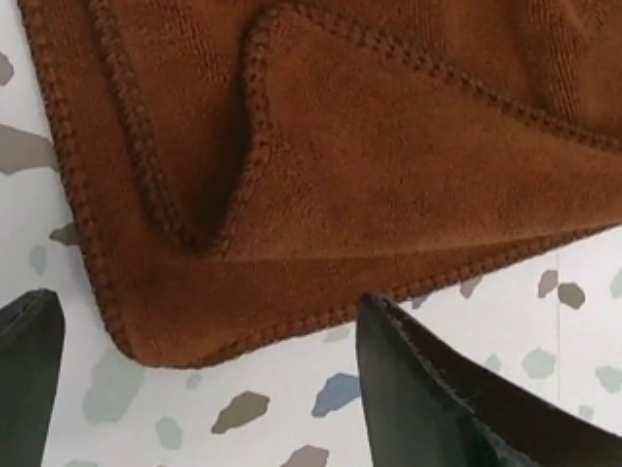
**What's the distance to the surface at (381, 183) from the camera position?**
215 mm or so.

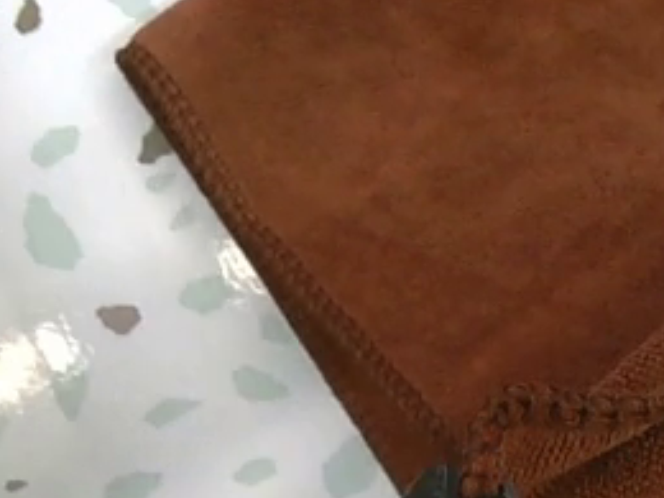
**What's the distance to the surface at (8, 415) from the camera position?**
284 mm or so.

